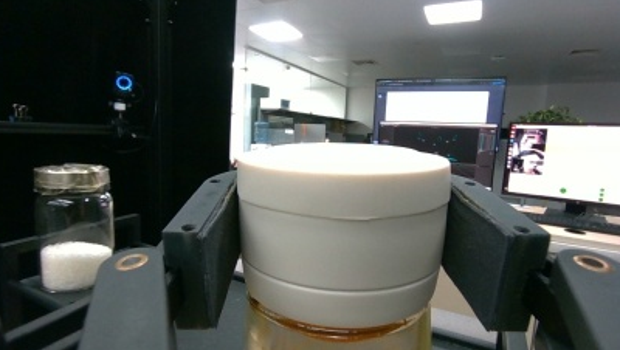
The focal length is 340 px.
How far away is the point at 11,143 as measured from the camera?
994 mm

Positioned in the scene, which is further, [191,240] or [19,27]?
[19,27]

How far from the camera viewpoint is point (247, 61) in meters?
4.697

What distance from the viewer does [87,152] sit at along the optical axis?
1204mm

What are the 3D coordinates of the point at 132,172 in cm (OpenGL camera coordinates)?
(-71.5, 0.9, -134.4)

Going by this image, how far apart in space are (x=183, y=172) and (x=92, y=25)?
2.020ft

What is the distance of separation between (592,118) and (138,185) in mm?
5990

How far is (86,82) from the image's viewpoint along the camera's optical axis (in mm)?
1175

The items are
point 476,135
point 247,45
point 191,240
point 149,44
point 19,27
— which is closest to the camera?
point 191,240

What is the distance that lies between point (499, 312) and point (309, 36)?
15.943ft

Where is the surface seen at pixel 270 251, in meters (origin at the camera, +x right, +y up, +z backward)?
(-0.009, -0.017, -0.073)

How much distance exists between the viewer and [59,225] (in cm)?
25.2

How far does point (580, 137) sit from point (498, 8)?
263.3 cm

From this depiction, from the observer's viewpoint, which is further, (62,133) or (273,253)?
(62,133)

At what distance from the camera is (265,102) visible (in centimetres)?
503.8

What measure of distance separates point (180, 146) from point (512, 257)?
142.9 cm

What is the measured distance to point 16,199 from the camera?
40.24 inches

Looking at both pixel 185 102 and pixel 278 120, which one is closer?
pixel 185 102

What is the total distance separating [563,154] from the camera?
1411mm

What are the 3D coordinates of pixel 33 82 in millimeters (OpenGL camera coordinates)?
(-871, 290, -1041)

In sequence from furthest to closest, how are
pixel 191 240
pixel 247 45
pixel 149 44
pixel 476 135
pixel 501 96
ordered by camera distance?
pixel 247 45 → pixel 501 96 → pixel 476 135 → pixel 149 44 → pixel 191 240

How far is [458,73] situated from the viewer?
5341 millimetres

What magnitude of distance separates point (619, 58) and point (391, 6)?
302.4 cm
